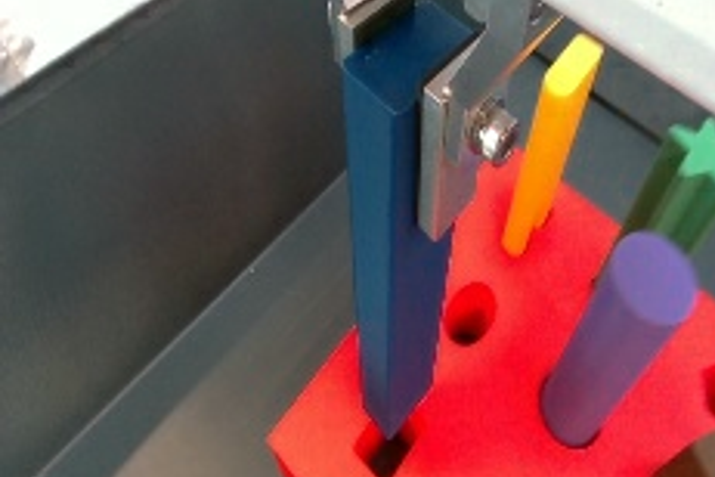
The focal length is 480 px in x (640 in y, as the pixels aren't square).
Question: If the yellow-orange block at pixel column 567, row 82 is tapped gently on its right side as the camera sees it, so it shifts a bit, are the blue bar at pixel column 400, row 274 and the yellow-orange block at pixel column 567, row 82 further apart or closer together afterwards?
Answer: closer together

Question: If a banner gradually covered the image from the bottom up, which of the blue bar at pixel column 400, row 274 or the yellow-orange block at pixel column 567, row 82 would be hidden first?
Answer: the blue bar

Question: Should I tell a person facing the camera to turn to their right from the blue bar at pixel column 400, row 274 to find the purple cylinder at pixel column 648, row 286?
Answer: no

